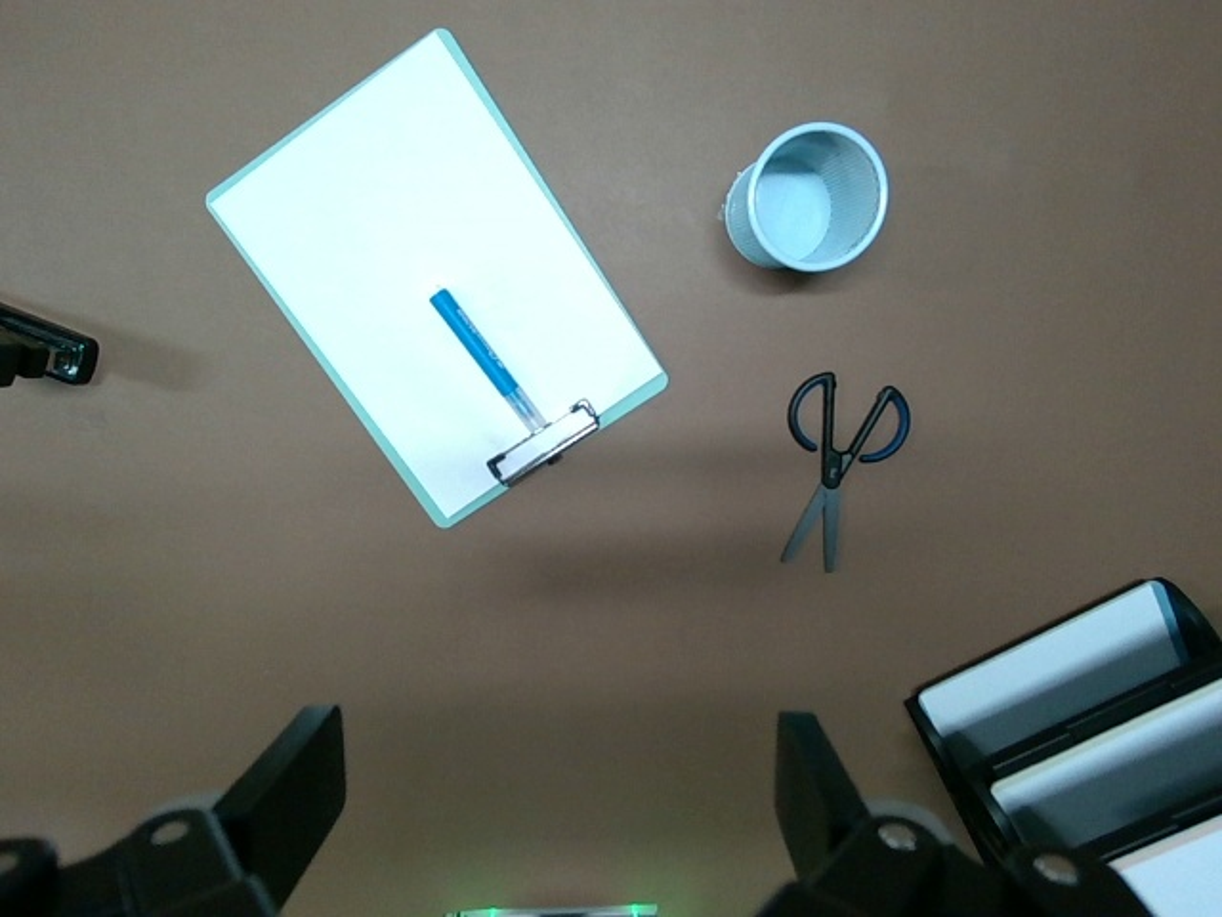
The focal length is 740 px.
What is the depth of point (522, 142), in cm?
54.8
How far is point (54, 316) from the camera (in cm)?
56.6
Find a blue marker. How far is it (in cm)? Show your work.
Location: (447, 306)
Opposite edges: (436, 292), (538, 428)
Apparent size = sqrt((538 - 436)**2 + (428 - 292)**2) = 170 px
Actual size ~ 12.9 cm
Depth = focal length * actual size / apparent size = 740 * 12.9 / 170 = 56.2 cm
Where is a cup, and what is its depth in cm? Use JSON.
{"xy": [808, 205], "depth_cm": 55.0}
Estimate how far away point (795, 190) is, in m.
0.548
